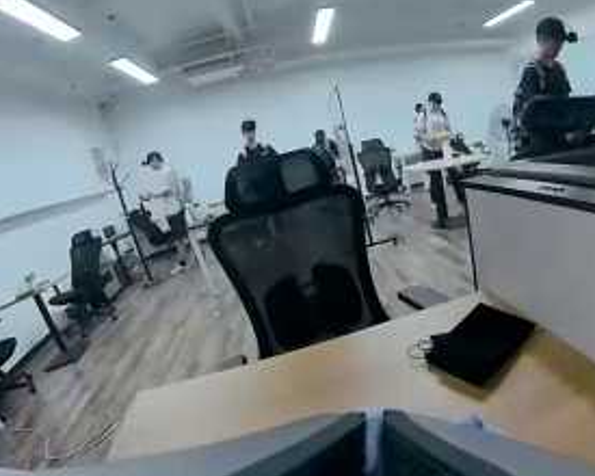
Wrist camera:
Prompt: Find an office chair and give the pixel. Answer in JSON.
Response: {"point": [303, 267]}

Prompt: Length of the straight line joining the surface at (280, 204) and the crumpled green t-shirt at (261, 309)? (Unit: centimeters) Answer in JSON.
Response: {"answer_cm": null}

